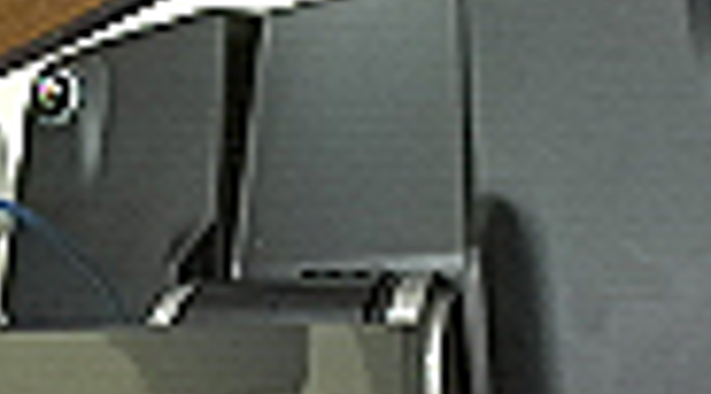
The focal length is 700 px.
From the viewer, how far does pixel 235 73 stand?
561mm

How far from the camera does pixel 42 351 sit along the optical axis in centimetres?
15.9

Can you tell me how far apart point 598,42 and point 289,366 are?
0.293 m

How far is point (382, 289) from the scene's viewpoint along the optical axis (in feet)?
1.218

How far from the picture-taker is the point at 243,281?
40.8 cm

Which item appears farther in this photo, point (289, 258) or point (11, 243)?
point (11, 243)

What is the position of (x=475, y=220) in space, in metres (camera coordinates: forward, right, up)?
(0.435, 0.071, -0.014)

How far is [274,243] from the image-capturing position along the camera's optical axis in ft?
1.720

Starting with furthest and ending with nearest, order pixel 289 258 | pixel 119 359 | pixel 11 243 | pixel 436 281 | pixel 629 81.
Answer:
pixel 11 243
pixel 289 258
pixel 629 81
pixel 436 281
pixel 119 359

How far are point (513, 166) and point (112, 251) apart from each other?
319mm

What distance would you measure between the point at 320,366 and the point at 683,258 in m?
0.228

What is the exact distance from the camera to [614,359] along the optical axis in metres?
0.399

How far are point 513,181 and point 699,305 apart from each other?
0.383 ft

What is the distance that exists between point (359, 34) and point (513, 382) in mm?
293

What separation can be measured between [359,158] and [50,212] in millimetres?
281

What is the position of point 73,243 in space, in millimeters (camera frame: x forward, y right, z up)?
(569, -238, -40)

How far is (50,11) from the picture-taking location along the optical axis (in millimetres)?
1026

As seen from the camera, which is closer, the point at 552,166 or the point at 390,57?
the point at 552,166

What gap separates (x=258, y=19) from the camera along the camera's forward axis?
595mm

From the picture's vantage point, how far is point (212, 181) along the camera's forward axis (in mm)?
527

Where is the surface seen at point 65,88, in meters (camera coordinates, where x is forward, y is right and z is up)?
(0.596, -0.258, 0.097)

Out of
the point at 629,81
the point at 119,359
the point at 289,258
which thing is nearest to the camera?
the point at 119,359
